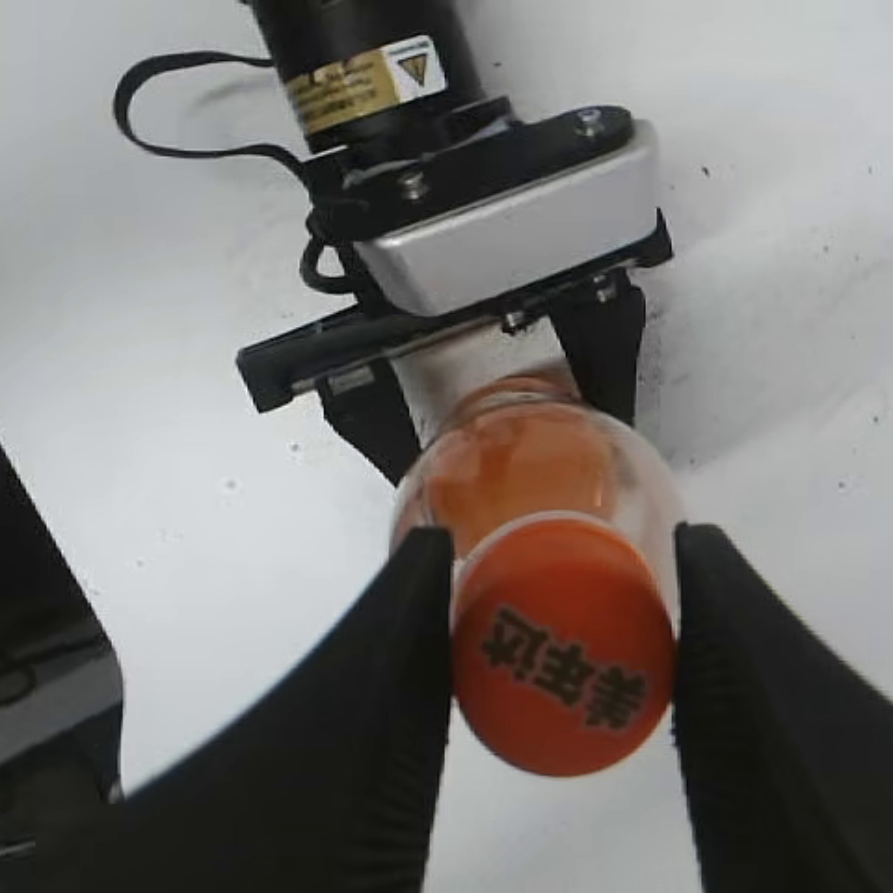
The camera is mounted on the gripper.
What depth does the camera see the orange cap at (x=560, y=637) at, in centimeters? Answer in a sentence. In camera coordinates, the orange cap at (x=560, y=637) has a depth of 10.8 centimeters.
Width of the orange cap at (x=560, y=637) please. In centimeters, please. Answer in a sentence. A grasp on the orange cap at (x=560, y=637) requires a jaw opening of about 2.7 centimeters.
